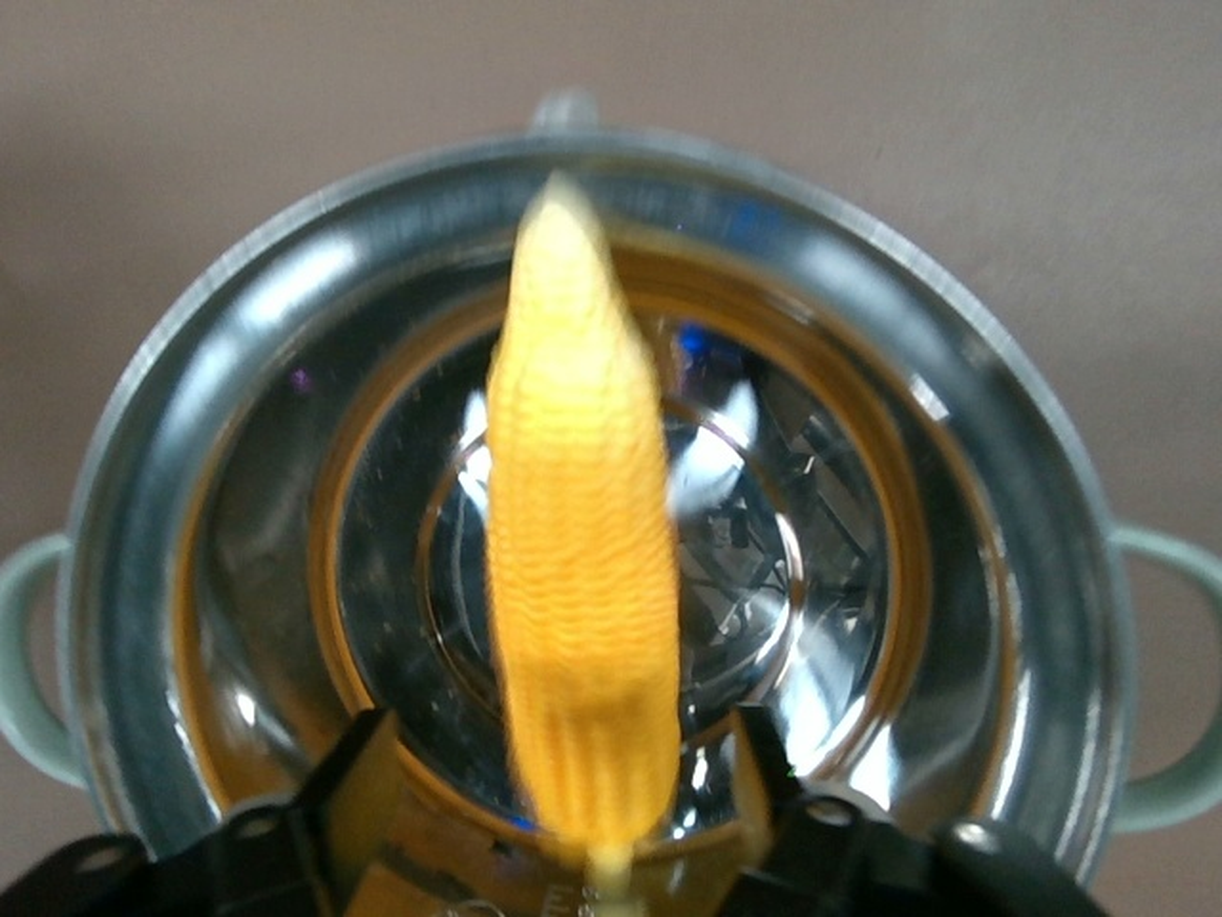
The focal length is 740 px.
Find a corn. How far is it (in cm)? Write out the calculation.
Position in the image: (577, 554)
Edges: (485, 539), (674, 534)
Size in the image = sqrt((674 - 485)^2 + (539 - 534)^2) = 189 px
Physical size: about 4.4 cm
Depth = focal length * physical size / size in the image = 740 * 4.4 / 189 = 17.2 cm
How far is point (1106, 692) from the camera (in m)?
0.147
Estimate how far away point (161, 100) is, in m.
0.286
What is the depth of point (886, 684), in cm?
19.6
